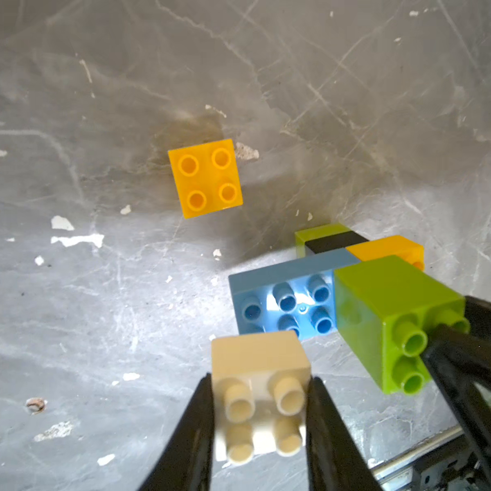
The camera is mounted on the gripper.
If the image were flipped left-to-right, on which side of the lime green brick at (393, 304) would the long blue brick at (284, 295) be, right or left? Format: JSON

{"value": "right"}

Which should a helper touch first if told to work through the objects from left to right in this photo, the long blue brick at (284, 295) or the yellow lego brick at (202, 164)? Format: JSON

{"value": "the yellow lego brick"}

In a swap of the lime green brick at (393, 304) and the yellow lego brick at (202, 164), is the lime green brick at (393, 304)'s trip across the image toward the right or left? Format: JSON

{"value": "left"}

